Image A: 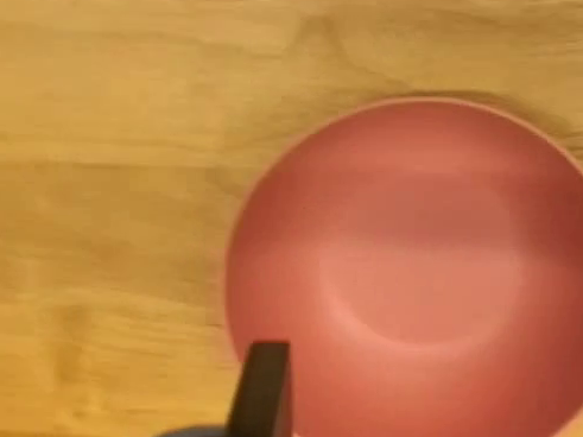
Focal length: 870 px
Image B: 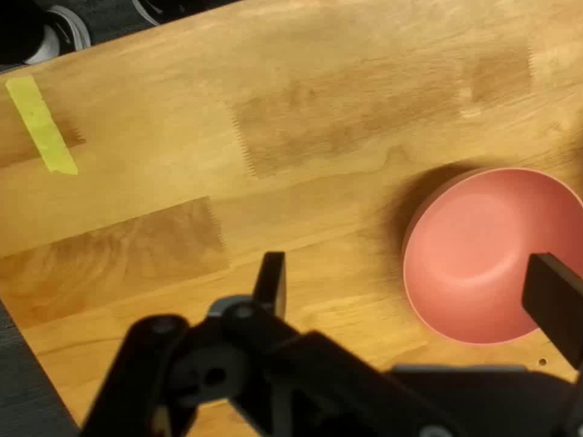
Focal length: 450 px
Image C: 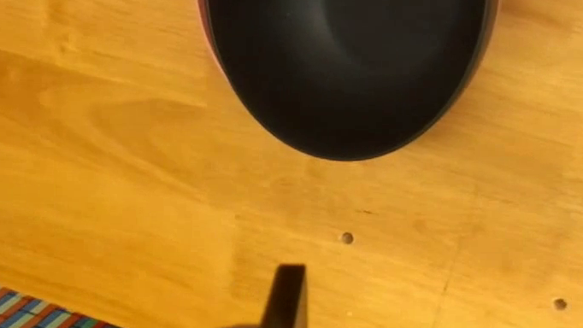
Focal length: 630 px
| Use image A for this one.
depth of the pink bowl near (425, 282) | 42.4 centimeters |
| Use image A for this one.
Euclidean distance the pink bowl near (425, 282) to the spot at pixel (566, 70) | 11.9 centimeters |
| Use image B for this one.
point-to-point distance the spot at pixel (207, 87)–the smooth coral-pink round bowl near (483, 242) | 30.5 centimeters |
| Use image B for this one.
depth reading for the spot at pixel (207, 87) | 39.7 centimeters |
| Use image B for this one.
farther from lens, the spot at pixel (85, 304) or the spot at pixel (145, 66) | the spot at pixel (85, 304) |
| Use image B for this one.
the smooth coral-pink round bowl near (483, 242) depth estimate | 44.1 centimeters |
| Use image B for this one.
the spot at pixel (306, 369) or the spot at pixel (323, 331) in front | the spot at pixel (306, 369) |
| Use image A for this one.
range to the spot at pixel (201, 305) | 45.4 centimeters |
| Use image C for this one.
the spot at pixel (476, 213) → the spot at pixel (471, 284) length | 5.7 centimeters |
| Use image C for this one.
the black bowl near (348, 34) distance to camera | 41.5 centimeters |
